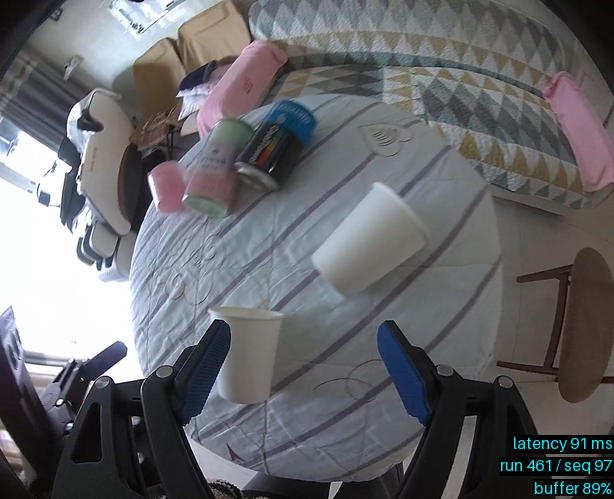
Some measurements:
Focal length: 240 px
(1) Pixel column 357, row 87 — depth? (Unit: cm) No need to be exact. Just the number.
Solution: 76
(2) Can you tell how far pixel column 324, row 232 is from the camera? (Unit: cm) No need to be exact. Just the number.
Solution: 26
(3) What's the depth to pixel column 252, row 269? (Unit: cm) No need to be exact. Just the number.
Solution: 28
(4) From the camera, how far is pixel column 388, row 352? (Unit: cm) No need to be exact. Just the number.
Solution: 10
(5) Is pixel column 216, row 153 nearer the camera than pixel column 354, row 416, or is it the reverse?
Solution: pixel column 354, row 416
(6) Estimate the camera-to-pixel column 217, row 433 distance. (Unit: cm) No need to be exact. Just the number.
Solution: 23
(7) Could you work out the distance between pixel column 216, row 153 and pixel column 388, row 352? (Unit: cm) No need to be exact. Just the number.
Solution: 29
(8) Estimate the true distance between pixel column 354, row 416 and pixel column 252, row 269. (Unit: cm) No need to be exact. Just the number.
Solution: 20
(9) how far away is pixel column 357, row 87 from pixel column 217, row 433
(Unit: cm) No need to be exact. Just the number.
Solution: 114
